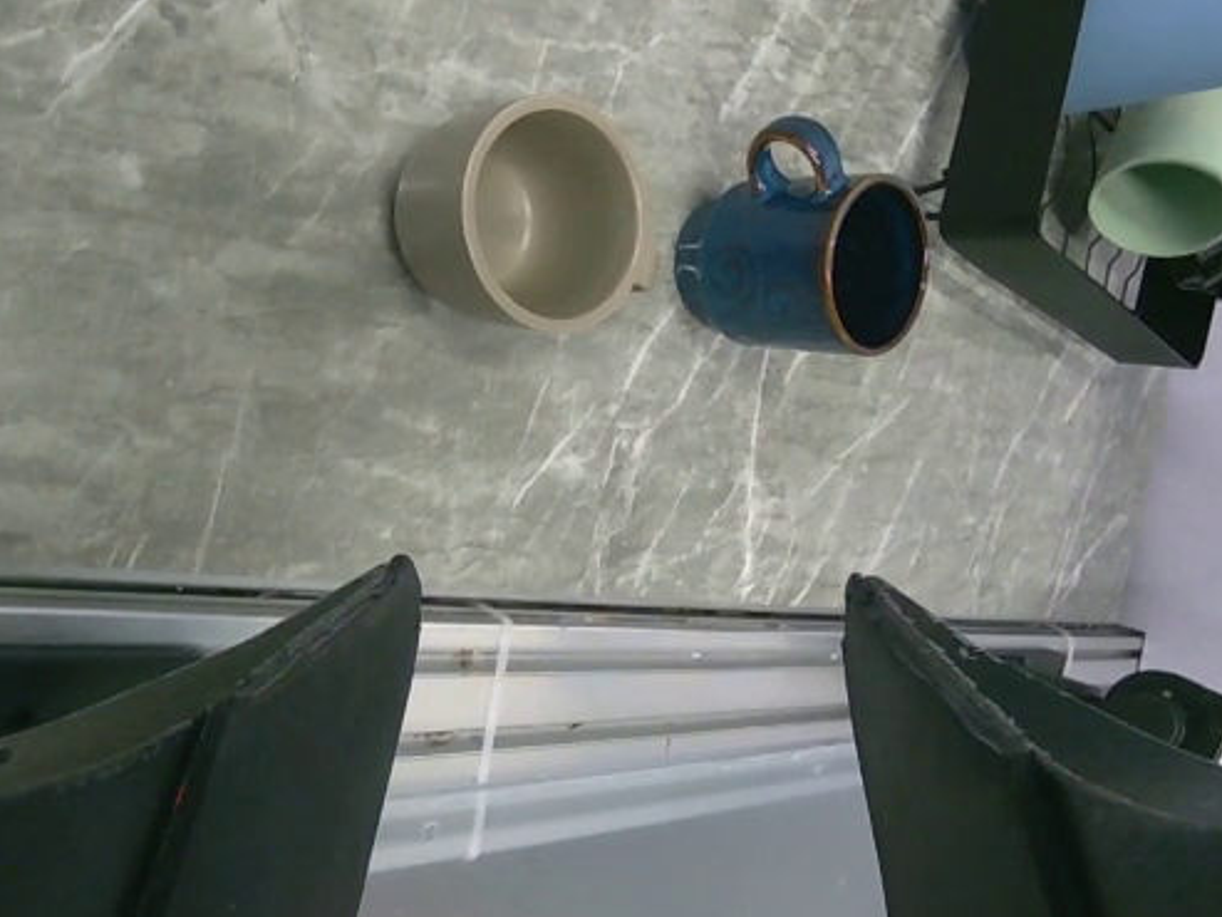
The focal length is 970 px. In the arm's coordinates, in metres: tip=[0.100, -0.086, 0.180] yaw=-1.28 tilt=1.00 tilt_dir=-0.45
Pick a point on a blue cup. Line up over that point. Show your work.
Blue cup: at (1220, 8)
Spot straight below the gripper: (198, 443)
Offset right in the image ≈ 0.385 m
Offset up in the image ≈ 0.161 m
Image right, in the arm's axes = (cos(yaw), sin(yaw)) = (cos(-1.28), sin(-1.28)) = (0.287, -0.958)
Image up, in the arm's axes = (-sin(yaw), cos(yaw)) = (0.958, 0.287)
Move = offset right × image right + offset up × image up = 0.385 × (0.287, -0.958) + 0.161 × (0.958, 0.287) = (0.265, -0.323) m
New position = tip + move = (0.100, -0.086) + (0.265, -0.323) = (0.365, -0.409) m
Distance to move = √(0.265² + (-0.323)²) = 0.418 m
Lined up to begin with (within 0.02 m)? 0.418 ≥ 0.02, so no
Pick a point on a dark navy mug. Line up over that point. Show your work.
Dark navy mug: at (811, 268)
Spot straight below the gripper: (198, 443)
Offset right in the image ≈ 0.175 m
Offset up in the image ≈ 0.049 m
Image right, in the arm's axes = (cos(yaw), sin(yaw)) = (cos(-1.28), sin(-1.28)) = (0.287, -0.958)
Image up, in the arm's axes = (-sin(yaw), cos(yaw)) = (0.958, 0.287)
Move = offset right × image right + offset up × image up = 0.175 × (0.287, -0.958) + 0.049 × (0.958, 0.287) = (0.097, -0.154) m
New position = tip + move = (0.100, -0.086) + (0.097, -0.154) = (0.197, -0.240) m
Distance to move = √(0.097² + (-0.154)²) = 0.182 m
Lined up to begin with (within 0.02 m)? 0.182 ≥ 0.02, so no
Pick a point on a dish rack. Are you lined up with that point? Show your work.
Dish rack: at (1027, 159)
Spot straight below the gripper: (198, 443)
Offset right in the image ≈ 0.335 m
Offset up in the image ≈ 0.098 m
Image right, in the arm's axes = (cos(yaw), sin(yaw)) = (cos(-1.28), sin(-1.28)) = (0.287, -0.958)
Image up, in the arm's axes = (-sin(yaw), cos(yaw)) = (0.958, 0.287)
Move = offset right × image right + offset up × image up = 0.335 × (0.287, -0.958) + 0.098 × (0.958, 0.287) = (0.190, -0.293) m
New position = tip + move = (0.100, -0.086) + (0.190, -0.293) = (0.290, -0.379) m
Distance to move = √(0.190² + (-0.293)²) = 0.349 m
Lined up (within 0.02 m)? 0.349 ≥ 0.02, so no
